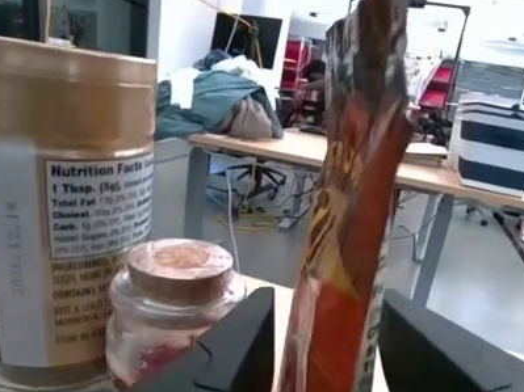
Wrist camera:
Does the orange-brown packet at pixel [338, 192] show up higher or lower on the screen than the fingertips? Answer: higher
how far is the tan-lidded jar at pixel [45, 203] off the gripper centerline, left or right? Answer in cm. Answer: left by 7.5 centimeters
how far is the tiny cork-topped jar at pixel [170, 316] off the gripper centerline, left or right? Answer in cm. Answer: left by 4.1 centimeters
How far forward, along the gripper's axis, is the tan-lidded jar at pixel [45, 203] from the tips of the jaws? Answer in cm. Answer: 1.2 centimeters
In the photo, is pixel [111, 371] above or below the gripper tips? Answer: below
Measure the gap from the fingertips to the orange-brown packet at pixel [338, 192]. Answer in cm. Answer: 4.4 centimeters
